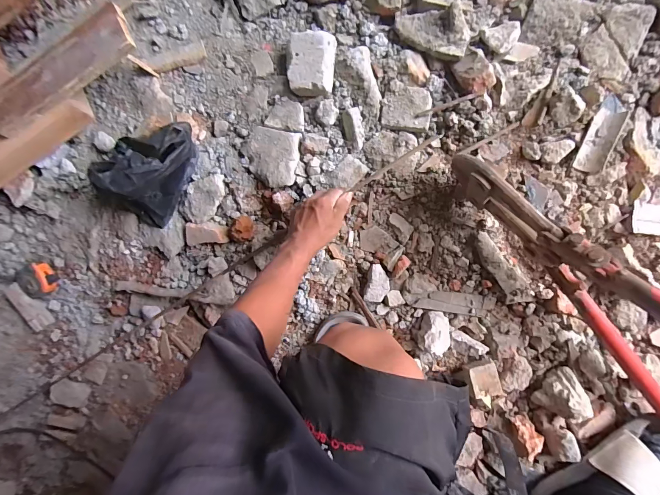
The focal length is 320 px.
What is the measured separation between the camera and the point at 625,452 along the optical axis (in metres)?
0.527

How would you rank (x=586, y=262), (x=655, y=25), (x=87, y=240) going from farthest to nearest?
(x=87, y=240), (x=655, y=25), (x=586, y=262)

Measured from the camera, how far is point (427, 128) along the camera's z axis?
0.557 m

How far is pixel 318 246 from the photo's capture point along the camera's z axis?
0.478 m

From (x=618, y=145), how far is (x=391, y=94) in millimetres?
372

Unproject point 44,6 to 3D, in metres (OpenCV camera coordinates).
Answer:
(-0.526, -0.445, 0.599)

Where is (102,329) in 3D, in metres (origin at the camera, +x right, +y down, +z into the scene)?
(-0.493, 0.177, 0.703)

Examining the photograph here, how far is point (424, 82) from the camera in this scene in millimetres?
563

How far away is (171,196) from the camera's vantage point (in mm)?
576

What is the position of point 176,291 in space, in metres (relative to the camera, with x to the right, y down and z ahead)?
(-0.302, 0.087, 0.637)

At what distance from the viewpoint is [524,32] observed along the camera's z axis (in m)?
0.549

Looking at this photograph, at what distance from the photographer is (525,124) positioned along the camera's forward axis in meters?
0.537

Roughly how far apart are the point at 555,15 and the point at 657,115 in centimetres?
22.9

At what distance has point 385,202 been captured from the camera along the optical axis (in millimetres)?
576

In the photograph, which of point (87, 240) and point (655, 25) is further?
point (87, 240)

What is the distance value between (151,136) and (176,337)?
1.301 ft

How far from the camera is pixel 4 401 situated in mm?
761

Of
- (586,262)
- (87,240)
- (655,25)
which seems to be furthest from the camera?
(87,240)

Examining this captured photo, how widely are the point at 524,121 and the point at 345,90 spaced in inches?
12.01

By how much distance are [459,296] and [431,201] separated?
0.176 m

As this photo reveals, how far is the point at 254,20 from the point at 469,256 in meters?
0.584

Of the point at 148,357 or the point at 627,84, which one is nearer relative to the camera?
the point at 627,84

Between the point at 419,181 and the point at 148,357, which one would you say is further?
the point at 148,357
